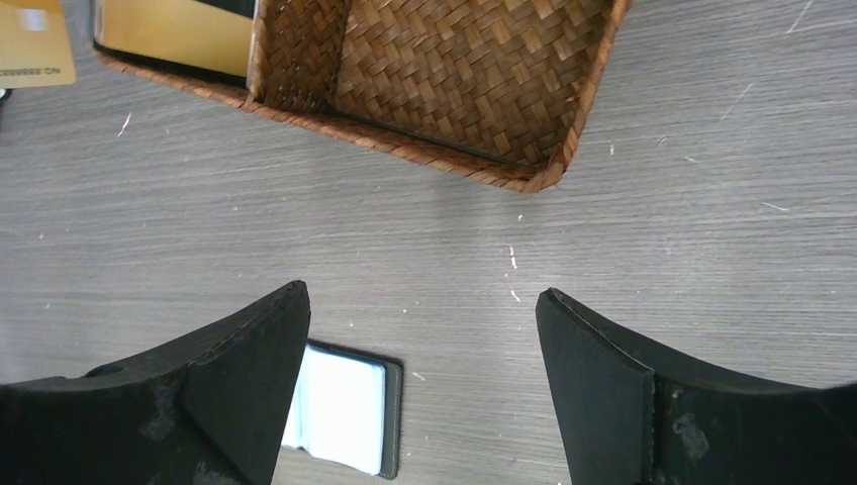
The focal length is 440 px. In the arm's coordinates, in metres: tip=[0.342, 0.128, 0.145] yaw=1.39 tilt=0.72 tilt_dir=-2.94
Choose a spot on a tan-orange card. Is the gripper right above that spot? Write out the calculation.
Tan-orange card: at (36, 65)
Where the gripper would land: (493, 226)
Gap right in the image ≈ -0.181 m
Gap up in the image ≈ 0.083 m
Image right, in the arm's axes = (cos(yaw), sin(yaw)) = (cos(1.39), sin(1.39)) = (0.180, 0.984)
Image up, in the arm's axes = (-sin(yaw), cos(yaw)) = (-0.984, 0.180)
Move = gap right × image right + gap up × image up = -0.181 × (0.180, 0.984) + 0.083 × (-0.984, 0.180) = (-0.114, -0.163) m
Goal = tip + move = (0.342, 0.128) + (-0.114, -0.163) = (0.228, -0.035) m
Distance to move = √((-0.114)² + (-0.163)²) = 0.199 m
Lined up (within 0.02 m)? 0.199 ≥ 0.02, so no
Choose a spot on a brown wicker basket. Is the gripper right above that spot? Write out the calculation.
Brown wicker basket: at (451, 83)
Where the gripper would land: (493, 226)
Gap right in the image ≈ -0.027 m
Gap up in the image ≈ 0.085 m
Image right, in the arm's axes = (cos(yaw), sin(yaw)) = (cos(1.39), sin(1.39)) = (0.180, 0.984)
Image up, in the arm's axes = (-sin(yaw), cos(yaw)) = (-0.984, 0.180)
Move = gap right × image right + gap up × image up = -0.027 × (0.180, 0.984) + 0.085 × (-0.984, 0.180) = (-0.089, -0.011) m
Goal = tip + move = (0.342, 0.128) + (-0.089, -0.011) = (0.253, 0.117) m
Distance to move = √((-0.089)² + (-0.011)²) = 0.090 m
Lined up (within 0.02 m)? 0.090 ≥ 0.02, so no
